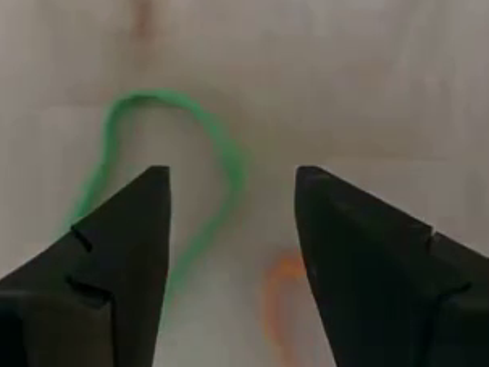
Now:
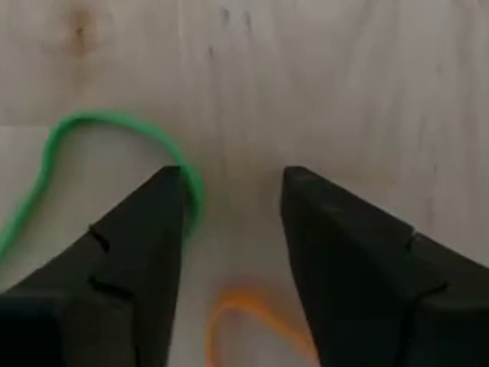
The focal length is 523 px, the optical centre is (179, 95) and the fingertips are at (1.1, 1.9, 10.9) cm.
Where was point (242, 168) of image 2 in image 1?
[293, 144]
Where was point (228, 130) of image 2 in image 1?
[281, 107]
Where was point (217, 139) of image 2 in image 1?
[270, 116]
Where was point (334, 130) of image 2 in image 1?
[381, 108]
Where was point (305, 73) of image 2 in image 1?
[353, 55]
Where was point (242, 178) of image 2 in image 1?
[292, 153]
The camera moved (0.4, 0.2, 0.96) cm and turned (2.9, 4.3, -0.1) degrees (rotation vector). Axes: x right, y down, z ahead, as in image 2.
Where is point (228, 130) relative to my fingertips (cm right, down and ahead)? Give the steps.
Match in image 1: (281, 107)
Lens distortion: small
Corrected for the turn = (281, 107) rotated by (-2.9, -4.3, 0.1) degrees = (241, 133)
Disparity in x = 241 − 228 = 13 px
Pixels from centre = 241 − 179 = 62 px
Depth = (focal length × move right − pixels from centre × move ahead) / disparity = (523 × 0.4 − 62 × 0.96) / 13 = (209.2 − 59.52) / 13 = 149.68 / 13 = 11.5 cm
Right of the camera = (x − centre x) × depth / focal length = (228 − 179) × 11.5 / 523 = 1.1 cm
Down from the camera = (y − centre y) × depth / focal length = (130 − 95) × 11.5 / 523 = 0.8 cm
From the fingertips = (right, down, depth) − fingertips = (1.1, 0.8, 11.5) − (1.1, 1.9, 10.9) = (0.0, -1.1, 0.6) cm
Would closing now pinch that exact spot? maybe
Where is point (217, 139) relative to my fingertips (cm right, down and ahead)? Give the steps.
Match in image 1: (270, 116)
Lens distortion: small, but the shift is too small to rely on once the turn is undone
Estimated depth ≈ 11.3 cm
Right of the camera = (x − centre x) × depth / focal length = (217 − 179) × 11.3 / 523 = 0.8 cm
Down from the camera = (y − centre y) × depth / focal length = (139 − 95) × 11.3 / 523 = 1.0 cm
From the fingertips = (right, down, depth) − fingertips = (0.8, 1.0, 11.3) − (1.1, 1.9, 10.9) = (-0.3, -0.9, 0.4) cm
Would closing now pinch that exact spot? maybe
